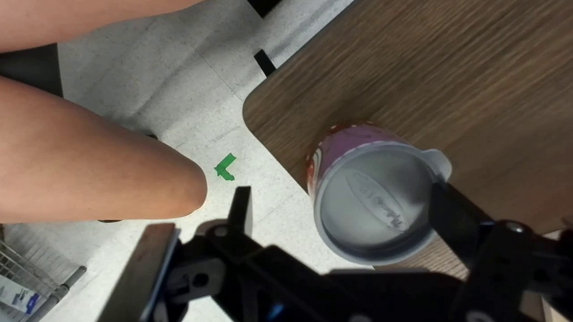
From the lens, the tin at 357,201 is about 16.8 centimetres away.
For the spot at 102,281 versus the spot at 166,243, the deeper object is the spot at 102,281.
For the spot at 296,279 versus the spot at 73,137, the deeper object is the spot at 73,137.
In this image, the depth of the spot at 46,182 is roughly 41.9 centimetres.
